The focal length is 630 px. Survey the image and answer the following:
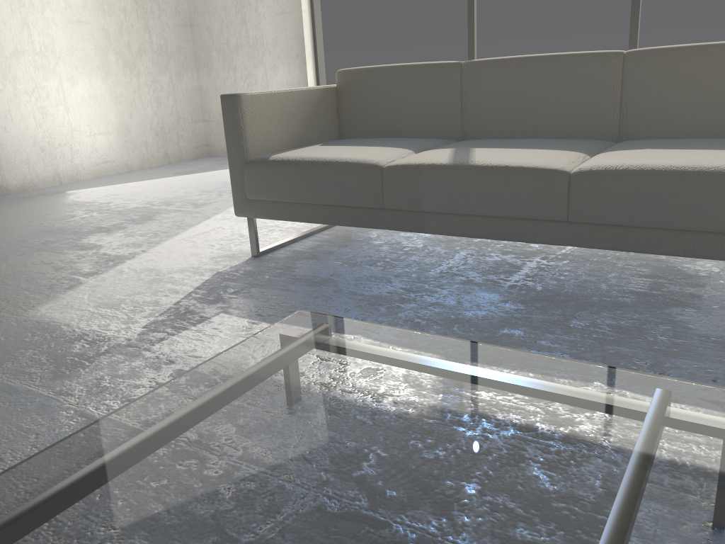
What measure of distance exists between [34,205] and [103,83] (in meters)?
1.39

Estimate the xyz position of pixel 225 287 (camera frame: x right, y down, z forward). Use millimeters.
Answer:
(-442, 51, 2026)

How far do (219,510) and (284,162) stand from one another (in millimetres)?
1575

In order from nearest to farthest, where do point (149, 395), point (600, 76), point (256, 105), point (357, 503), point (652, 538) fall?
point (652, 538)
point (357, 503)
point (149, 395)
point (600, 76)
point (256, 105)

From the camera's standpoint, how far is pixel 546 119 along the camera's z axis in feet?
7.23

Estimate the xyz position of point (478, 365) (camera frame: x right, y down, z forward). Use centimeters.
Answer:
(18, 15, 98)

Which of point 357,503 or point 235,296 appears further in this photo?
point 235,296

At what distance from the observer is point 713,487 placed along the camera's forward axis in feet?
2.20

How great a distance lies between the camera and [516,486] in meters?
0.69

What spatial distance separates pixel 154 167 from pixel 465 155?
3815 millimetres

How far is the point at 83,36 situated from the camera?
451 centimetres

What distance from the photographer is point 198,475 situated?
2.45 ft

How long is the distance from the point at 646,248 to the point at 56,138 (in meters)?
4.14

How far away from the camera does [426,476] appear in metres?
0.72

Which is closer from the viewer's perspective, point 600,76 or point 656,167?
point 656,167

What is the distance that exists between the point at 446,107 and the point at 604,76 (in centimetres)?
58

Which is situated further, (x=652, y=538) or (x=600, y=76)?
(x=600, y=76)

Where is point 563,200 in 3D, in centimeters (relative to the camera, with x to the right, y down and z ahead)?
(53, -19, 166)

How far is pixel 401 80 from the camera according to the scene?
2458 millimetres

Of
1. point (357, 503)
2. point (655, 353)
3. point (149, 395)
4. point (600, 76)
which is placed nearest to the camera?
point (357, 503)

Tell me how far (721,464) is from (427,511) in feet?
1.12

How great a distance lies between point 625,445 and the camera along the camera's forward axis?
75cm

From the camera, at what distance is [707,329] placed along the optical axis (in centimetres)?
150
